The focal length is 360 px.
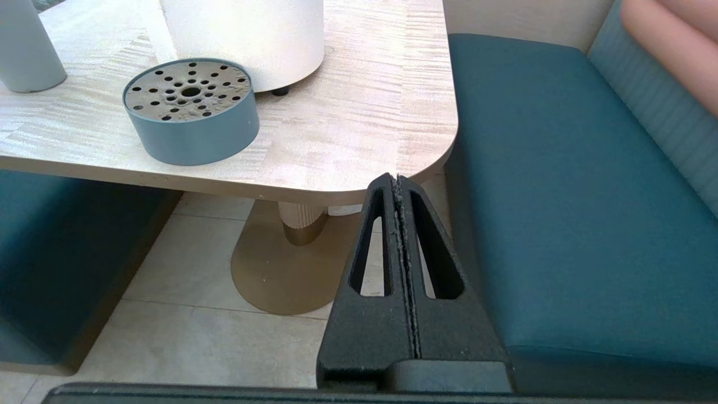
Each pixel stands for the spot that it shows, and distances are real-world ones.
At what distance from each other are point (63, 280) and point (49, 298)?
4.5 centimetres

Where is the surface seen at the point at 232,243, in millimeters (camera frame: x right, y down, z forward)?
(-414, 133, 1174)

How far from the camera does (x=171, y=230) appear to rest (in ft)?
3.947

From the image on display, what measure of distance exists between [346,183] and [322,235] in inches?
34.56

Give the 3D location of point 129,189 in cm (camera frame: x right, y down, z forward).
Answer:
(-62.9, -3.5, 98.4)

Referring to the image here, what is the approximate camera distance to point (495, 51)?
4.113 feet

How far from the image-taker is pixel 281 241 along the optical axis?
46.63 inches

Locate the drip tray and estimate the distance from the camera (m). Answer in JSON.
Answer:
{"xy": [190, 138], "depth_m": 0.322}

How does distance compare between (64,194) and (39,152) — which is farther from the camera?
(64,194)

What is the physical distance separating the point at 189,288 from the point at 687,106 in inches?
55.10

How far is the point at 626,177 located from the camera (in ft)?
2.717

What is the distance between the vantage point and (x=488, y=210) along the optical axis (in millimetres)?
759

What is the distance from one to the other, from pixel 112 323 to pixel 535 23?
1.742 metres

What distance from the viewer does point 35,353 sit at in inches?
30.71

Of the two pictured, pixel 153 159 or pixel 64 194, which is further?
pixel 64 194

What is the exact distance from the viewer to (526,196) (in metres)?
0.775

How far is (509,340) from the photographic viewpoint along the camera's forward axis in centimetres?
57.2

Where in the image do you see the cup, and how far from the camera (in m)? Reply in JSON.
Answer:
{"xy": [24, 47], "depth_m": 0.398}
